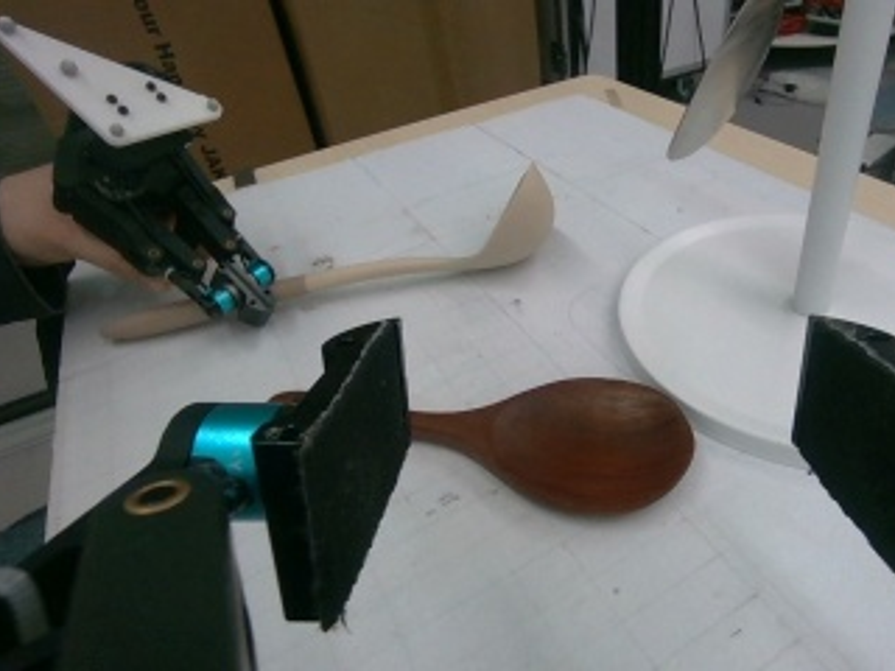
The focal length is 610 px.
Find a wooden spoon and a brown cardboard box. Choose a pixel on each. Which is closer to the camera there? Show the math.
Wooden spoon: pixel (585, 440), depth ≈ 27.6 cm
Brown cardboard box: pixel (406, 60), depth ≈ 181.1 cm
Compare the depths: 27.6 < 181.1
Closer to the camera: wooden spoon
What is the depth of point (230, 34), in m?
1.631
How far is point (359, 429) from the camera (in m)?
0.083
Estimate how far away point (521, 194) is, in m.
0.397
